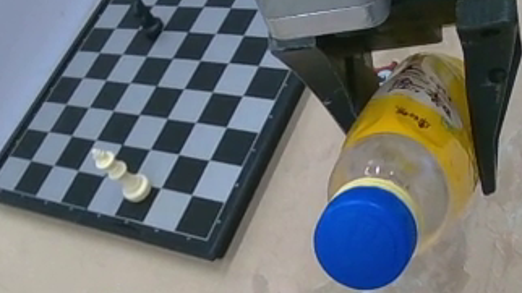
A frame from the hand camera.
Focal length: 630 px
If the orange-yellow bottle were picked up and set down at the chessboard located at (x=188, y=96), it would have traveled across the image to the left.
The orange-yellow bottle is the target; the vertical direction the chessboard located at (x=188, y=96) needs to travel in the image is down.
Horizontal move in the image needed to bring the chessboard located at (x=188, y=96) to the blue cap located at (x=363, y=242): right.
The blue cap located at (x=363, y=242) is the target; the vertical direction the orange-yellow bottle needs to travel in the image is down.
Pushing the blue cap located at (x=363, y=242) to the chessboard located at (x=188, y=96) moves it, in depth from the camera, farther
Camera depth of the orange-yellow bottle relative to the chessboard located at (x=188, y=96): closer.
